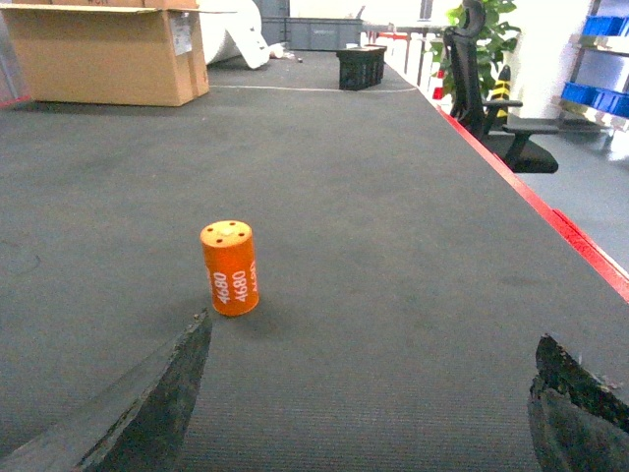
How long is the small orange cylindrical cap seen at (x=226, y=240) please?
8.8 cm

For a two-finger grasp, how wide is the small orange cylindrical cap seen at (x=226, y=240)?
4.2 cm

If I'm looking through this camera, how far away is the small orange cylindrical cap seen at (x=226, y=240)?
34.1 cm

